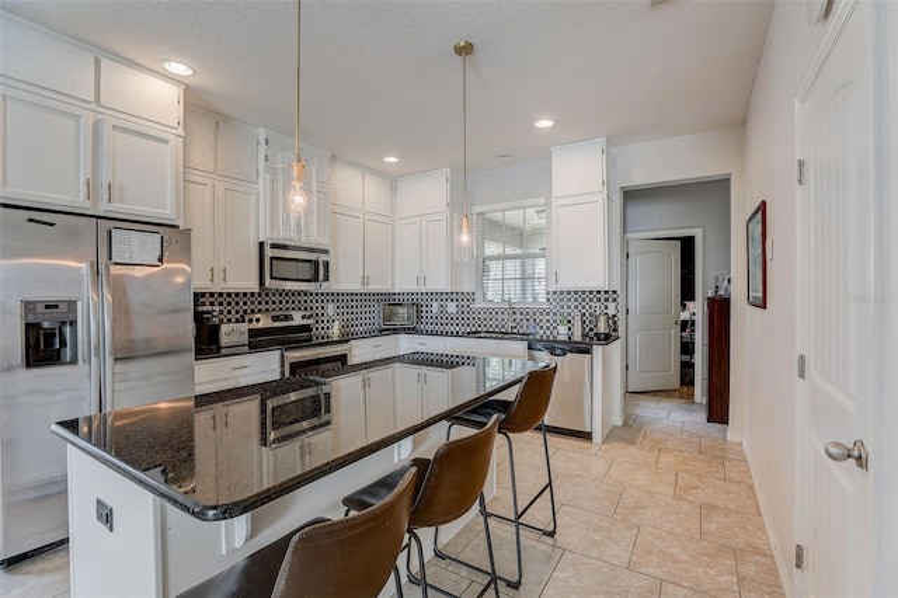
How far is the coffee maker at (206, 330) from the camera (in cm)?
327.5
